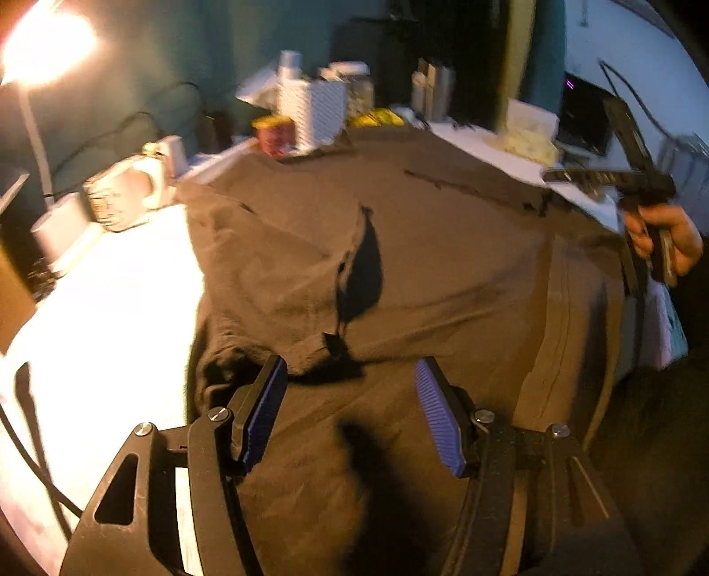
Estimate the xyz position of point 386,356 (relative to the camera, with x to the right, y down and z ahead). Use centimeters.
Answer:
(2.1, 3.9, 16.2)

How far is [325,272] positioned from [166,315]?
0.13m

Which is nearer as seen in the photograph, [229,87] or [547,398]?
[547,398]

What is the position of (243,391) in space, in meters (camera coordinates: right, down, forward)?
(-0.037, 0.034, 0.084)

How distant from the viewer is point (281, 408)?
13.9cm

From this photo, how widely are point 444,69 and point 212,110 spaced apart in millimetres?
485

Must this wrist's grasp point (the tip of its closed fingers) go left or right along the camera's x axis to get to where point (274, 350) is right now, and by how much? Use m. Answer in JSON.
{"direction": "left", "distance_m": 0.047}

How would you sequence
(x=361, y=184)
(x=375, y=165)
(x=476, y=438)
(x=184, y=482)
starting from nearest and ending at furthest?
(x=476, y=438) < (x=184, y=482) < (x=361, y=184) < (x=375, y=165)

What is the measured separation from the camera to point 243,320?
0.17m

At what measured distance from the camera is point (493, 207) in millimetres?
286

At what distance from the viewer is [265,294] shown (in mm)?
192

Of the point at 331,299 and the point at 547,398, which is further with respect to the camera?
the point at 331,299

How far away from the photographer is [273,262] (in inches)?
8.48

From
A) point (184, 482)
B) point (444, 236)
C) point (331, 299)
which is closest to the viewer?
point (184, 482)

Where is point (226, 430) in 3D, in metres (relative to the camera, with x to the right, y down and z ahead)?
(-0.037, 0.041, 0.067)

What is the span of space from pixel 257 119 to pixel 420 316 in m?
0.43

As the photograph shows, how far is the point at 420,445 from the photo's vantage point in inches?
5.00

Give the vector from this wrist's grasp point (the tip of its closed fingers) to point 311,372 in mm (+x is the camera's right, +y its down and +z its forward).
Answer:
(-23, 12, 22)

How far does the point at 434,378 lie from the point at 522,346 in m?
0.12

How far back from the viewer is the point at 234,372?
139mm

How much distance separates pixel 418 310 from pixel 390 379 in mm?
55

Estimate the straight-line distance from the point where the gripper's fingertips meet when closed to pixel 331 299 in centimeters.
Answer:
6.0

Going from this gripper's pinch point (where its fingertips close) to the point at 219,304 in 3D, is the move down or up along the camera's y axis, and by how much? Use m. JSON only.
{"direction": "up", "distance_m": 0.026}

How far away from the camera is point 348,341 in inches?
6.66

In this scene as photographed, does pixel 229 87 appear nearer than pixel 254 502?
No

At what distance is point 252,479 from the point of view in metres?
0.11
